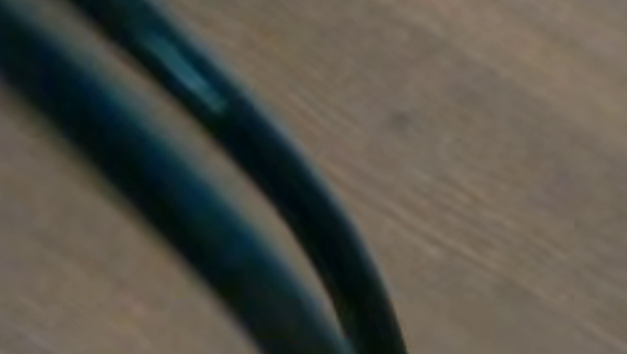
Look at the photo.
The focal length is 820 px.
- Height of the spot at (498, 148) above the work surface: 0.000 m.
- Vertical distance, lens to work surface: 0.375 m.
